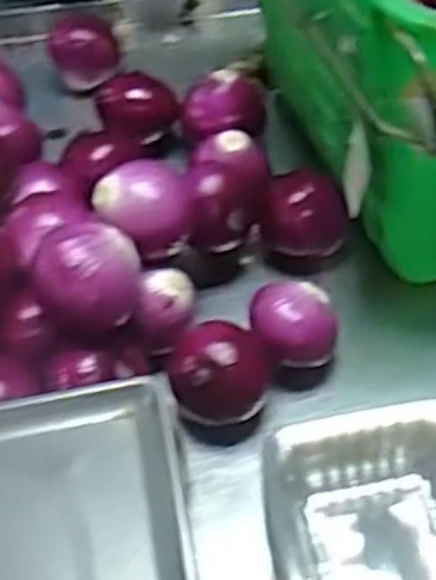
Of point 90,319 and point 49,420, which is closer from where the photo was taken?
point 49,420

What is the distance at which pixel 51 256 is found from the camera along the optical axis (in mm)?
653

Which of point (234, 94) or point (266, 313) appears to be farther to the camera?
point (234, 94)

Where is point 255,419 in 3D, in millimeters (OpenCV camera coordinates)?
(30, 104, 710)

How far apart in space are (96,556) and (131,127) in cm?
44.9

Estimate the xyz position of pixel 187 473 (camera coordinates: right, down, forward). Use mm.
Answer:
(-23, 142, 684)

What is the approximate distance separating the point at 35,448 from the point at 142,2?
688mm

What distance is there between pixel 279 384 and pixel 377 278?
0.147 m

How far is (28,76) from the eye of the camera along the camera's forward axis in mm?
1048

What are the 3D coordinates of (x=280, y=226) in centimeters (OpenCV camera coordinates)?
(5.5, -5.5, 77.5)

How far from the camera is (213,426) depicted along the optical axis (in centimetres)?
70.8

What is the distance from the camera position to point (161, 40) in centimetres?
103.8

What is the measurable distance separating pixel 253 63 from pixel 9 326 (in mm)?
436

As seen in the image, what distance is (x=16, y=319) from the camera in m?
0.701

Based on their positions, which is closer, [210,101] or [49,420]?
[49,420]

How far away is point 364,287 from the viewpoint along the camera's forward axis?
2.634ft

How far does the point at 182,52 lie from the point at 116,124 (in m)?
0.234

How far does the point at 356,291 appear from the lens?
0.800 m

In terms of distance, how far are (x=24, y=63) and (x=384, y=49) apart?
0.586m

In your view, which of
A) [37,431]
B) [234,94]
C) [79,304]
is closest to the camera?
[37,431]

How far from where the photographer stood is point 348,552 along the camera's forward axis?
1.719ft

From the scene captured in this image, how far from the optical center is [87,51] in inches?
37.16

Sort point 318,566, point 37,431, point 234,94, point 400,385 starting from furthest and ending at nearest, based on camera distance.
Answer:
point 234,94 → point 400,385 → point 37,431 → point 318,566
